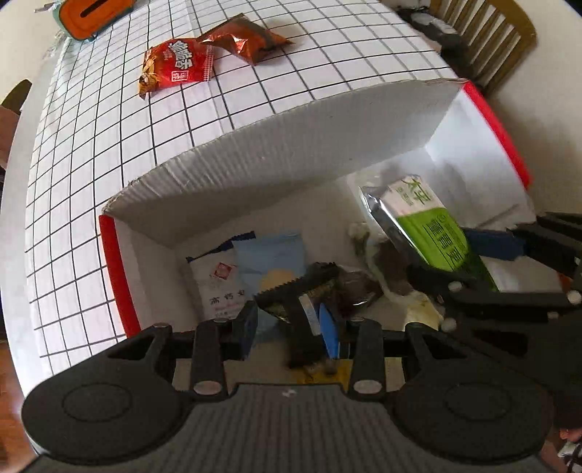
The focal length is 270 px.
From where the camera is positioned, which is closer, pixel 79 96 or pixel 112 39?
pixel 79 96

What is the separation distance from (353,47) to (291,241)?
0.28 meters

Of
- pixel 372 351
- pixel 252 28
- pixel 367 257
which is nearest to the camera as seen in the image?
pixel 372 351

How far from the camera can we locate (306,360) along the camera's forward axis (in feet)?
0.70

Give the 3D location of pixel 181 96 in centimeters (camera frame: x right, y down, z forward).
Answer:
(-13.5, -18.2, 28.9)

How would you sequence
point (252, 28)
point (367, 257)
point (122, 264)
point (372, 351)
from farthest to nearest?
point (252, 28)
point (367, 257)
point (122, 264)
point (372, 351)

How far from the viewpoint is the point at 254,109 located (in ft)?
0.90

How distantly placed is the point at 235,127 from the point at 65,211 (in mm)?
249

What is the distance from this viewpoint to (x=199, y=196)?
18.1 centimetres

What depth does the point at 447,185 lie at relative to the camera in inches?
9.39

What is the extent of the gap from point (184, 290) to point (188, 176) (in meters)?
0.10

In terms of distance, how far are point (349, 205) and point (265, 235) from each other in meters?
0.08

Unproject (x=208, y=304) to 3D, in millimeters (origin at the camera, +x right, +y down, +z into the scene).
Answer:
(-65, 51, 213)

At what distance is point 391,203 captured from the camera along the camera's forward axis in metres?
0.17

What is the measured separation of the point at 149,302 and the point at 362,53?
36.9 centimetres

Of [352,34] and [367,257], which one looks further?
[352,34]

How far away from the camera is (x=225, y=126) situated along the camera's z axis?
0.27 metres

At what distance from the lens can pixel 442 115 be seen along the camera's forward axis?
0.19 m

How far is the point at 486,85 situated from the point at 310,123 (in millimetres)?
944

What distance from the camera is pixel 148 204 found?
16.1 cm

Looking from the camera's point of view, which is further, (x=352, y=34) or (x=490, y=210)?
(x=352, y=34)

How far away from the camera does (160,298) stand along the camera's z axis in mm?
170

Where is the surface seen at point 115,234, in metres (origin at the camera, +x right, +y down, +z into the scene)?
(-0.107, -0.005, 0.145)
